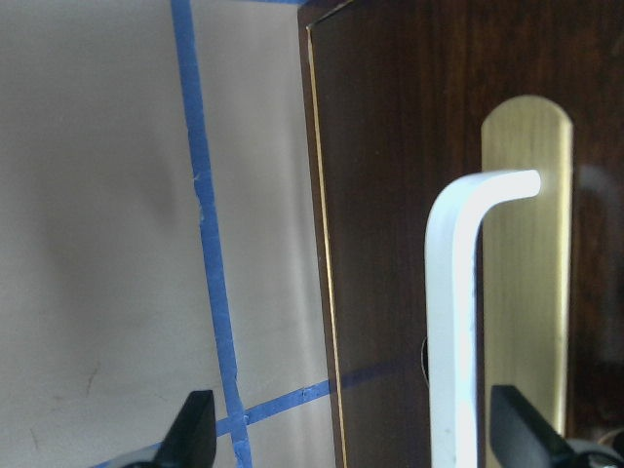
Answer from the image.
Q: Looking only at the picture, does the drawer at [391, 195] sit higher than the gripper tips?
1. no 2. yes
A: 2.
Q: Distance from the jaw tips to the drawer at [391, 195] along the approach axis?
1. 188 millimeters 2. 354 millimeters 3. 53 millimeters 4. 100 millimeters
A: 3.
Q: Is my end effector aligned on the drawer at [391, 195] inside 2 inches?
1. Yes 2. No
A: 2.
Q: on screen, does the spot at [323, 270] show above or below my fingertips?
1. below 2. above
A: 2.
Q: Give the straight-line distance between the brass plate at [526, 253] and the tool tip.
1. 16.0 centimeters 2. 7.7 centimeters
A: 2.
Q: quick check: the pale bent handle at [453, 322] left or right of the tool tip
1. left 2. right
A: 2.
